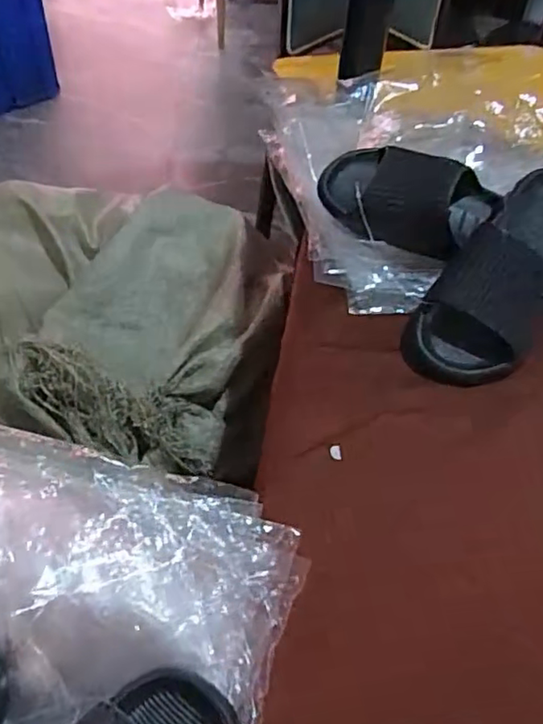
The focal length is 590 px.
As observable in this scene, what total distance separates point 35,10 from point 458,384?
6.059 feet

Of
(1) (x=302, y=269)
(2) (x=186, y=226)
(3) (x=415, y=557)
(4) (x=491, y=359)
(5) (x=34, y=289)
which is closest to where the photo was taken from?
(3) (x=415, y=557)

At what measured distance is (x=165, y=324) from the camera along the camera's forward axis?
3.116 ft

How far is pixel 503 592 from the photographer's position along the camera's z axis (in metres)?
0.439

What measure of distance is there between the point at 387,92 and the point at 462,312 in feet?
1.197

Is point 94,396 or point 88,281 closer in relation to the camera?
point 94,396

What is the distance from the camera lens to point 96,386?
75.3cm

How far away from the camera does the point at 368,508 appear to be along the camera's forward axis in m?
0.474

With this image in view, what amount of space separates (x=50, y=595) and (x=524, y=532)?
35.2cm

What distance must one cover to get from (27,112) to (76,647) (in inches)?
75.86

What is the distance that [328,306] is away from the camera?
601 millimetres

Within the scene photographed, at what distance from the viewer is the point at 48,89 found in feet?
6.612

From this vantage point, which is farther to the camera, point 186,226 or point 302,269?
point 186,226

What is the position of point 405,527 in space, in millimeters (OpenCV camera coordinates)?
(106, 130, 467)

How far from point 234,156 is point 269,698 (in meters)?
1.646

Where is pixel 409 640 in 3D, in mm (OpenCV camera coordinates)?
(97, 195, 416)

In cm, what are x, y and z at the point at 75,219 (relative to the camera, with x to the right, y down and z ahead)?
(-33.1, -24.1, 100.3)

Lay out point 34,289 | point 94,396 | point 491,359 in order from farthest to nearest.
point 34,289, point 94,396, point 491,359

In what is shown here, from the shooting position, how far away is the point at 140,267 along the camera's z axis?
0.961 m

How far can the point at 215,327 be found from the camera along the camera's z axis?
2.729ft

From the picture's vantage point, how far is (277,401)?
1.721ft

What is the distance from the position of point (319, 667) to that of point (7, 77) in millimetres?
2131

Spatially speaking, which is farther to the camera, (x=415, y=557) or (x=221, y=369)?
(x=221, y=369)
